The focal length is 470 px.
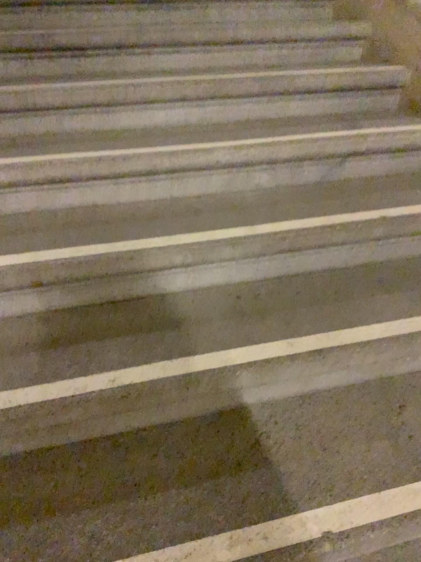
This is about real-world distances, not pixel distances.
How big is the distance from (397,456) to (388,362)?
233 millimetres

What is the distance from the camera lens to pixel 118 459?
38.5 inches

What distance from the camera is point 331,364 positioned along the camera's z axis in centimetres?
109

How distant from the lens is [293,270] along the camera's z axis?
52.1 inches

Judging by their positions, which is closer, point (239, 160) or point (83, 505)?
point (83, 505)

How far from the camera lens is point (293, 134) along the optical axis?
157 cm

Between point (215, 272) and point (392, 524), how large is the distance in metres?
0.71

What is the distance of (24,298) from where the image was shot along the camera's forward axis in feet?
3.82

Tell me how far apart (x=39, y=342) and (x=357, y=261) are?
0.89m

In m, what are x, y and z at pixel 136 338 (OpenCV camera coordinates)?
(-0.17, 0.15, 1.09)

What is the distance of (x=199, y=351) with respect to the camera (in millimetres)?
1045

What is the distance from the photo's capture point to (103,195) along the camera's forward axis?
1387 millimetres

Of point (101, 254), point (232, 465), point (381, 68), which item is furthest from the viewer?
point (381, 68)

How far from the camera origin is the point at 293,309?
1.18m

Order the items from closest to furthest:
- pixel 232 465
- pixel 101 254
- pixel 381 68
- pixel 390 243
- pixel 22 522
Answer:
pixel 22 522 < pixel 232 465 < pixel 101 254 < pixel 390 243 < pixel 381 68

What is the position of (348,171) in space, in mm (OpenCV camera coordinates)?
(456, -339, 1527)

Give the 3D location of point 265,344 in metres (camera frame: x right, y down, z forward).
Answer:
(0.12, 0.16, 1.04)

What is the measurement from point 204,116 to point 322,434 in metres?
1.10

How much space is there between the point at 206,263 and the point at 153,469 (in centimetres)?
54

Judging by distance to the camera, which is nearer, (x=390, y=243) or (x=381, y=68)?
(x=390, y=243)

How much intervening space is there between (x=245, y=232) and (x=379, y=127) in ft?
2.40

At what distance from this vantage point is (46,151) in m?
1.41

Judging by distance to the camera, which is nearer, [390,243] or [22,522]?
[22,522]
